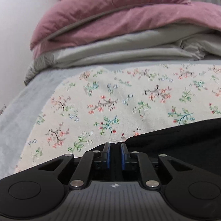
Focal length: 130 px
**What's nearer the camera in this picture, the surface at (x=140, y=71) or the surface at (x=89, y=35)?**
The surface at (x=140, y=71).

**i need the depth for the surface at (x=155, y=47)**
Around 329 millimeters.

**In terms of distance from the camera, does the surface at (x=80, y=32) exceed the surface at (x=27, y=134)? True or false?**
True.

**Give me the range from the camera to the surface at (x=88, y=25).**
Around 372 millimeters.

**depth from camera for the surface at (x=130, y=131)**
Around 187 millimeters.

